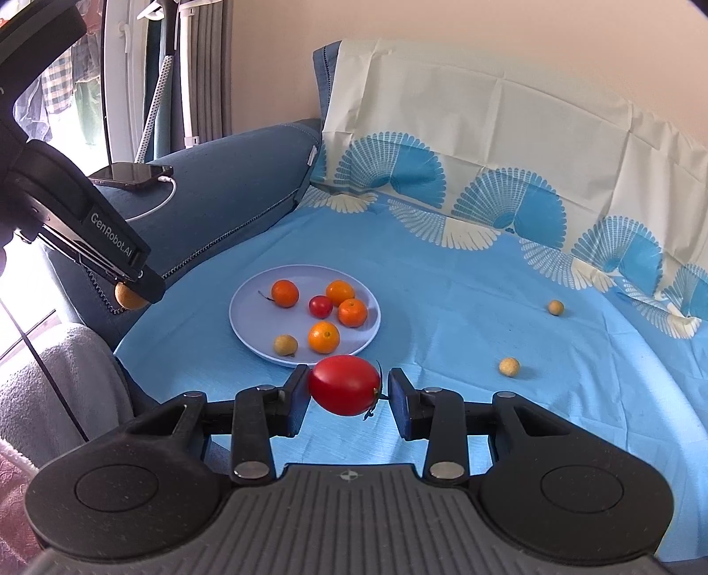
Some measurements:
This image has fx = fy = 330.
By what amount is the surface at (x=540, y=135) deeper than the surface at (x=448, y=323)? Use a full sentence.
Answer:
The front-to-back separation from the surface at (x=448, y=323) back to the surface at (x=540, y=135) is 10.2 centimetres.
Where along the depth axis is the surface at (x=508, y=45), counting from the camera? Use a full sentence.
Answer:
The surface at (x=508, y=45) appears at a camera distance of 55.2 centimetres.
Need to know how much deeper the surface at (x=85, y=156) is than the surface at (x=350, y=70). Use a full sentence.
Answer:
How much farther the surface at (x=85, y=156) is than the surface at (x=350, y=70) from the camera: 88.4 centimetres.
